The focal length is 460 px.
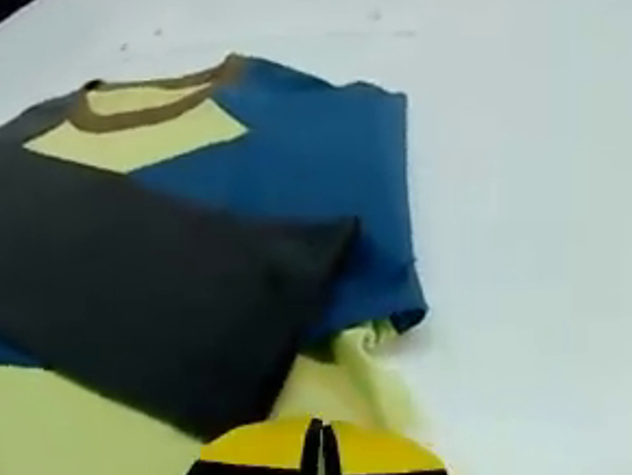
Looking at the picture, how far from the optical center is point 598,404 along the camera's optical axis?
0.121 m

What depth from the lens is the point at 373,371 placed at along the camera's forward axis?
5.45 inches

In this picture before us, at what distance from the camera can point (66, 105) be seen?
0.308 metres

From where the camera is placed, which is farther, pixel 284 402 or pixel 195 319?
pixel 195 319

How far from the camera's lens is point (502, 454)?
0.385 ft

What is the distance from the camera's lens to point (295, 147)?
0.223m

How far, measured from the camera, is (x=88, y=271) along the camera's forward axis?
0.182 metres

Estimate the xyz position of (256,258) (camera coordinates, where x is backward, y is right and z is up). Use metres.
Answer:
(-0.173, -0.022, -0.008)

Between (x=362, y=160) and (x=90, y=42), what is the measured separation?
386 millimetres

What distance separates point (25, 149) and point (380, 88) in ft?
0.791

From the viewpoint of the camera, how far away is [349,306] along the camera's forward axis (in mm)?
154

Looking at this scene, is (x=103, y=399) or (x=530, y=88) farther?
(x=530, y=88)

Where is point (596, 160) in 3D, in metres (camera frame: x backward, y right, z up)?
(-0.198, 0.140, 0.037)

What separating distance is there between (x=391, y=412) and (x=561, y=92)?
0.721 feet

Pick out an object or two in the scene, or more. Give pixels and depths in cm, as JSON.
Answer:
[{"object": "template", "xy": [125, 271], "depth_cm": 17.9}, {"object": "garment", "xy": [164, 234], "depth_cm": 19.1}]

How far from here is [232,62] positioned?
0.969 feet

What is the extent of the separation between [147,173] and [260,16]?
0.758 feet
